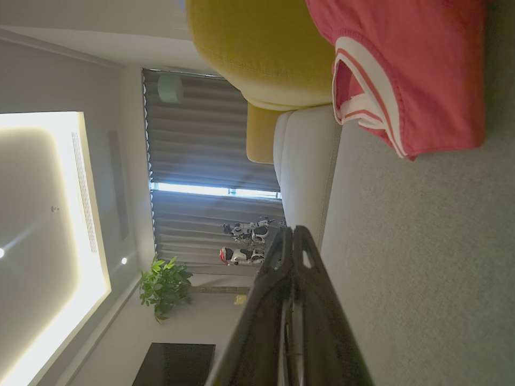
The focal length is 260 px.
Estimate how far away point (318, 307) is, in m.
0.068
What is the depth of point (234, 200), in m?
4.047
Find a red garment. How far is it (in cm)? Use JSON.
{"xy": [408, 42], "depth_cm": 14.7}
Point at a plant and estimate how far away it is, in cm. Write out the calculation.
Pixel: (164, 286)
Edge pixels: (141, 302), (186, 270)
Size in the image = √((186 − 141)² + (302 − 270)²) = 55 px
Physical size ≈ 73.6 cm
Depth = focal length × physical size ÷ size in the image = 260 × 73.6 ÷ 55 = 347.9 cm
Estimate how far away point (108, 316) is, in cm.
332.6
